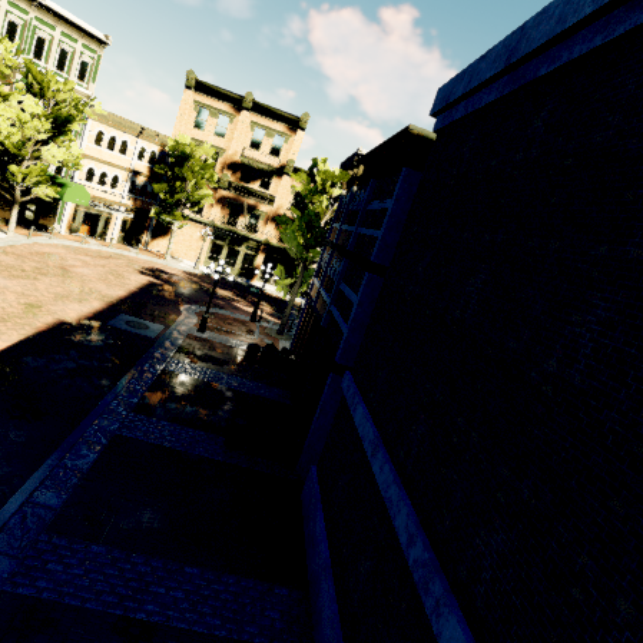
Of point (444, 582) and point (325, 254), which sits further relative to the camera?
point (325, 254)

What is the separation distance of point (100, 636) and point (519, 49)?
10.6m

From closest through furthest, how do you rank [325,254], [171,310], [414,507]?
1. [414,507]
2. [325,254]
3. [171,310]

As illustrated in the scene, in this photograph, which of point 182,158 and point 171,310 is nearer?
point 171,310

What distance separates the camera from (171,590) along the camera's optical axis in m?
8.04

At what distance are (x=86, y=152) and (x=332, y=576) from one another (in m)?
34.9

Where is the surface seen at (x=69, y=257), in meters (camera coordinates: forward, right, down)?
(28.53, -15.98, -4.16)

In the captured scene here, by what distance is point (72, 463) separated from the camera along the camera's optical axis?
10.2 meters

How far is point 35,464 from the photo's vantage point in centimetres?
997

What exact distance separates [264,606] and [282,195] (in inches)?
1413

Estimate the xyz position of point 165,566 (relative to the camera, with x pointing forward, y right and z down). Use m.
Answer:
(8.47, -2.83, 4.38)

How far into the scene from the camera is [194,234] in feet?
133

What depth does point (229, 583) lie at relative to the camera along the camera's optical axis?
8.61 m

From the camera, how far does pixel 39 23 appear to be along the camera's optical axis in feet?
89.1

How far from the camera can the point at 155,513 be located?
31.7 ft

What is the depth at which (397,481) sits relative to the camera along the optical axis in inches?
269

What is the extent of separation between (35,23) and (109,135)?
818 cm

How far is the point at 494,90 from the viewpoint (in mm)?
7425

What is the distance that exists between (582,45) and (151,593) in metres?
10.1

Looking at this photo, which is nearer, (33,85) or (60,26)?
(33,85)

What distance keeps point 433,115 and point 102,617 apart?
37.2 feet

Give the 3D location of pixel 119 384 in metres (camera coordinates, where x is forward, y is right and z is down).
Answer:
(14.37, -6.35, 1.93)

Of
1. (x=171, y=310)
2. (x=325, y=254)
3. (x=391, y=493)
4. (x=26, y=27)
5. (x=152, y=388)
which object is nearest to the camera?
(x=391, y=493)
